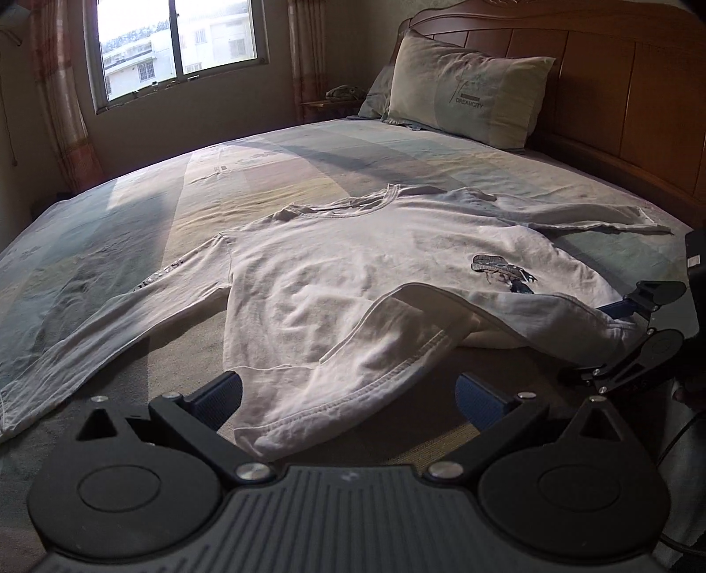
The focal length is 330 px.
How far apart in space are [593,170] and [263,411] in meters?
1.018

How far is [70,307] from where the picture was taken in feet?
1.252

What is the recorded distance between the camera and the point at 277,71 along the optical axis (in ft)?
6.783

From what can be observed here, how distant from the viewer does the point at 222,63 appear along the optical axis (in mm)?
1968

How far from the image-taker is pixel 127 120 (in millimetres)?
1773

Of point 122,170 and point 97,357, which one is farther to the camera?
point 122,170

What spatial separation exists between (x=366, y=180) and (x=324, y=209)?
0.153 m

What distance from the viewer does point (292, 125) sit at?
2.327m

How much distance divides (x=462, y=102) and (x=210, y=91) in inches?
78.39

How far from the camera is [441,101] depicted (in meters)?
0.954

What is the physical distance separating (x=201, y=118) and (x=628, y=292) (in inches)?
103.39

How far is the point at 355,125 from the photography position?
1.342 metres

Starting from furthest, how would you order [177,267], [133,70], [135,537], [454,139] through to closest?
[133,70], [454,139], [177,267], [135,537]

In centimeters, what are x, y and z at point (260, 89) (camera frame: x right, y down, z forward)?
(-68.5, -159.5, 209.7)

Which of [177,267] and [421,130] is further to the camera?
[421,130]

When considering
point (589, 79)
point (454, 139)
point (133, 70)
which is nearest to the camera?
point (589, 79)

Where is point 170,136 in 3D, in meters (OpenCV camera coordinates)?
(-1.345, -1.204, 1.988)

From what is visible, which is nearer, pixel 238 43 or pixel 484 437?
pixel 484 437

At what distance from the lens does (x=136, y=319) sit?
13.49 inches

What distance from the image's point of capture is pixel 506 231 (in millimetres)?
421

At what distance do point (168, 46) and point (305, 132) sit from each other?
176.9 cm

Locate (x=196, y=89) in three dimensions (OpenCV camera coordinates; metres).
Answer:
(-1.144, -1.554, 1.899)

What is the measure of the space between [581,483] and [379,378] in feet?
0.672
